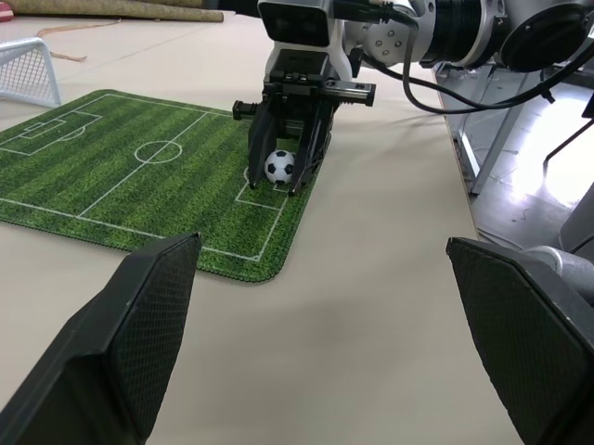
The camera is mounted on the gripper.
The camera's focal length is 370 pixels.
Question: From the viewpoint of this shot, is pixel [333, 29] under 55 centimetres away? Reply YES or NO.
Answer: YES

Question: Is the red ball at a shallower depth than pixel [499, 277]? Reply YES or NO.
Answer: no red ball visible

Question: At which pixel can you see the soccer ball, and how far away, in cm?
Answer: [279, 165], 24.0 centimetres

